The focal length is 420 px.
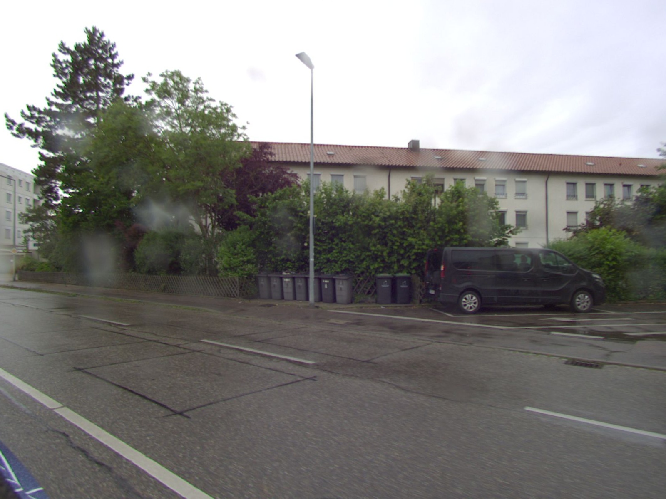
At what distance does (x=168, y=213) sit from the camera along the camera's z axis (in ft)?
80.7

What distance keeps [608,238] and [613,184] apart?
27.7 metres

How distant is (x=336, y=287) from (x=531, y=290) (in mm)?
6363

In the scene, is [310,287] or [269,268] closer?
[310,287]

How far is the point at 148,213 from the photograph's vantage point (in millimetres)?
23759

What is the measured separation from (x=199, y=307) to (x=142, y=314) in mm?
2109

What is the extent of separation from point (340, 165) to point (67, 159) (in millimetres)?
19111

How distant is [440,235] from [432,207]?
1.51 meters

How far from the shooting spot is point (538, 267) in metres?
12.4

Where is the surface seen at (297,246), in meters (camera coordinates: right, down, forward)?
(-1.41, -0.10, 16.70)

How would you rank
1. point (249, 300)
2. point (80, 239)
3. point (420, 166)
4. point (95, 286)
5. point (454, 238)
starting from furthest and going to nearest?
point (420, 166) > point (80, 239) > point (95, 286) > point (249, 300) > point (454, 238)

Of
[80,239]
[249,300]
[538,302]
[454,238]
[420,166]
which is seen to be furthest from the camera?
[420,166]

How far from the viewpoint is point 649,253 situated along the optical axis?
50.0 feet

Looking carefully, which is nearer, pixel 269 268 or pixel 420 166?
pixel 269 268

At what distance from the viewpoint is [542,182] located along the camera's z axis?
1436 inches

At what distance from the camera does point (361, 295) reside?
15.2 meters

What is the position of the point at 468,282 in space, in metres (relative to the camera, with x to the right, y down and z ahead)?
(3.96, 0.94, 12.15)

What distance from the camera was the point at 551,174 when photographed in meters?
36.7

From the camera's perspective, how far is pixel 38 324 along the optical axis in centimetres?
1007

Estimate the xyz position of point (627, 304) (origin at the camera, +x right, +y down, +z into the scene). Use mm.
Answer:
(10528, 1908, 14927)

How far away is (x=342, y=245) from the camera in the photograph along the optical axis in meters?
17.9

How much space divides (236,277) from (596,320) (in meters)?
11.9

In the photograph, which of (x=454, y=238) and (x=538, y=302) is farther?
(x=454, y=238)
